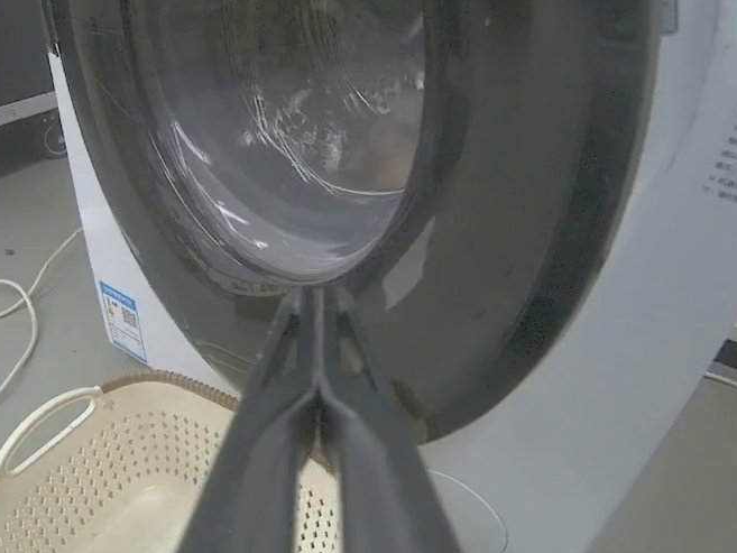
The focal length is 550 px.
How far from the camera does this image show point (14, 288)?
84.8 centimetres

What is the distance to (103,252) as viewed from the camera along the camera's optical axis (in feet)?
2.04

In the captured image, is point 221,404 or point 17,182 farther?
point 17,182

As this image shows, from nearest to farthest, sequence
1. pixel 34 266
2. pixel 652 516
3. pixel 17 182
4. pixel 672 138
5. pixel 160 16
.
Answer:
pixel 672 138 < pixel 160 16 < pixel 652 516 < pixel 34 266 < pixel 17 182

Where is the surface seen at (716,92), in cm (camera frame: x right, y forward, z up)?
(16.3, 27.3, 8.7)

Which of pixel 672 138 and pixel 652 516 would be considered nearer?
pixel 672 138

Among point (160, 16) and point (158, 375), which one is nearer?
point (160, 16)

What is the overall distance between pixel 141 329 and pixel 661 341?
0.56 meters

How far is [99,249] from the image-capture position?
2.054 feet

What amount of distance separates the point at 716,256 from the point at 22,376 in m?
0.78

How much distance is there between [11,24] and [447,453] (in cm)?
114.7

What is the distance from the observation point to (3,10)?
0.98 metres

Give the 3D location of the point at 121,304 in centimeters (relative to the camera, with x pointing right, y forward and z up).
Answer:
(-30.9, 65.9, -3.5)

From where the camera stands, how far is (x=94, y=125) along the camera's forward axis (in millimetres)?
466

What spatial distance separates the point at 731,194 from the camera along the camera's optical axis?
28.9 cm

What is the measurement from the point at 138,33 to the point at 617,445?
0.48 metres

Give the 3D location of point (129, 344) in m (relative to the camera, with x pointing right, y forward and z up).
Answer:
(-0.315, 0.695, -0.090)

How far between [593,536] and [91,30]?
0.57 meters

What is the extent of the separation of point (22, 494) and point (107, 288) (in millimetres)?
272

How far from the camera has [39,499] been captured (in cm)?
47.4

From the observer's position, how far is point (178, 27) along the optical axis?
16.77 inches

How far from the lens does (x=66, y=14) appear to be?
1.398 ft

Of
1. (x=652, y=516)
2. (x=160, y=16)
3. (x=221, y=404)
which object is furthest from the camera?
(x=652, y=516)
